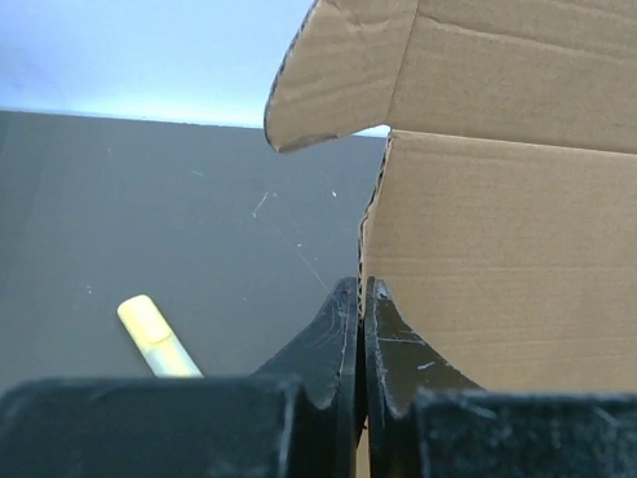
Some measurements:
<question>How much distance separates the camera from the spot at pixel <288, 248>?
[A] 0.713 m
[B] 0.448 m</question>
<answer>[B]</answer>
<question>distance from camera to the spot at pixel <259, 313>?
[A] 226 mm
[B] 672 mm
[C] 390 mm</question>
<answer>[C]</answer>
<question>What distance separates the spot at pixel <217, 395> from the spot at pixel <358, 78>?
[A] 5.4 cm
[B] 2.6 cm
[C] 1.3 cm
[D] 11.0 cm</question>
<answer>[D]</answer>
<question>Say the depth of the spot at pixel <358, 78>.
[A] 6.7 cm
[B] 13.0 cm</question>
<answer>[B]</answer>
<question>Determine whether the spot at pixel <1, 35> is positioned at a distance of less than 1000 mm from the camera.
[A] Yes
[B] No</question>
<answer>[A]</answer>
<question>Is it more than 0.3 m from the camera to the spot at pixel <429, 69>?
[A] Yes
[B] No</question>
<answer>[B]</answer>
